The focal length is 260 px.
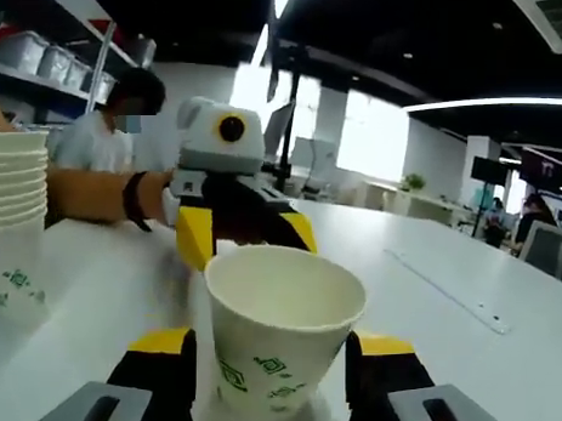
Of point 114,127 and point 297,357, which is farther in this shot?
point 114,127

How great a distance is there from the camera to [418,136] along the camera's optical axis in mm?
5379

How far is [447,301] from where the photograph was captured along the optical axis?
0.924ft

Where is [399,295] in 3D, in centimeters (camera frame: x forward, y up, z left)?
(28.8, -10.5, -15.1)

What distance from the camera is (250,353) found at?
0.088m

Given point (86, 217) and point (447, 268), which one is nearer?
point (86, 217)

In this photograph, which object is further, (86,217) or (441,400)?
(86,217)

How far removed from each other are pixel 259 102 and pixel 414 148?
3.699 metres

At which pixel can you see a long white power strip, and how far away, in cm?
[448,284], 33.8 cm

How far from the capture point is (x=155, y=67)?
4.213 m

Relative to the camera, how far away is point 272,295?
0.133 m

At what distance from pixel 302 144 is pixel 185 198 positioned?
473.7 centimetres

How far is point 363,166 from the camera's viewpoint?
5315 mm

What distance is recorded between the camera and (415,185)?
4.001 m

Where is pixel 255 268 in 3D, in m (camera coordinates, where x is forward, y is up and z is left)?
(0.131, -0.030, 0.013)

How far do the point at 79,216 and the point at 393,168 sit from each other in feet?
19.532

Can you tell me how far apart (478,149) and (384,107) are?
2671 mm

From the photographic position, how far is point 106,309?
6.30 inches
